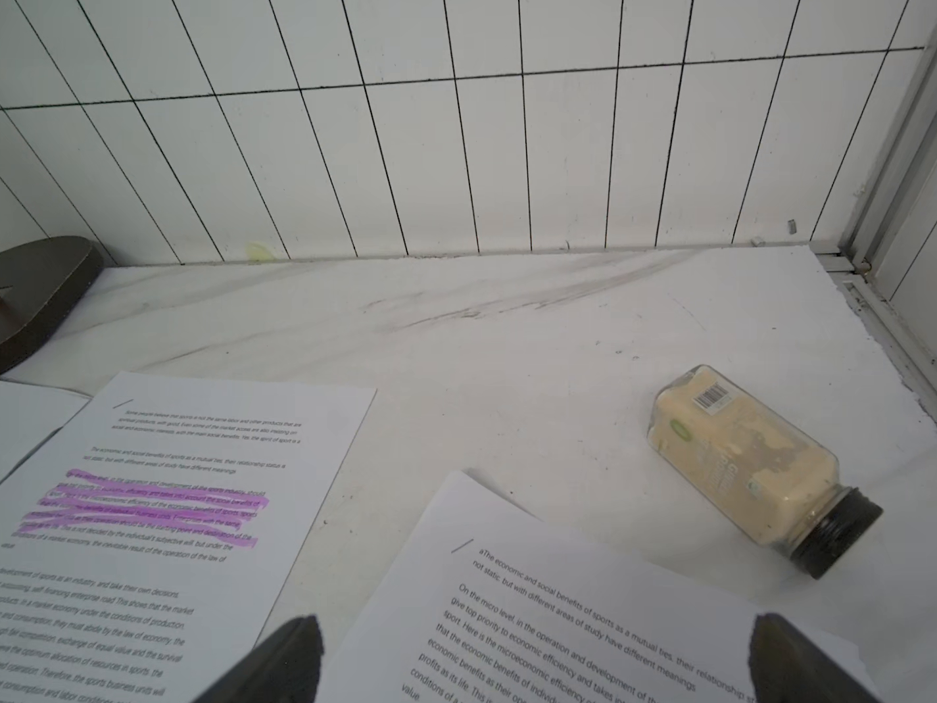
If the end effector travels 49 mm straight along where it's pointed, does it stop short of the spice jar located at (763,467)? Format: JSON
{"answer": true}
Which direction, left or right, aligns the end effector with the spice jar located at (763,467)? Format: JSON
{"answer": "right"}
